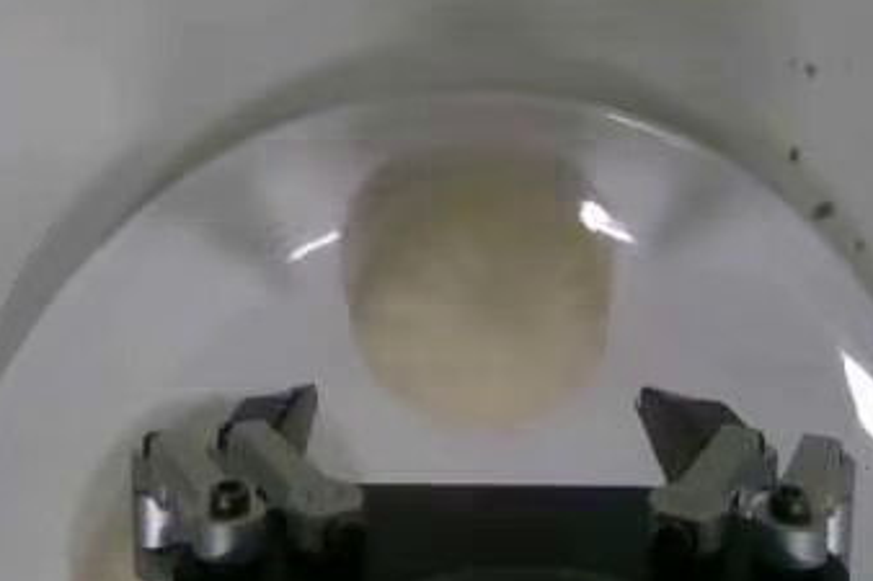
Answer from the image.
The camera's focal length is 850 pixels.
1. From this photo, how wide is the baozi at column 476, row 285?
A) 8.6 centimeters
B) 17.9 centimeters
A
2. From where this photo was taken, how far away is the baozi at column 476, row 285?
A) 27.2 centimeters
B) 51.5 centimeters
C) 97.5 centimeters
A
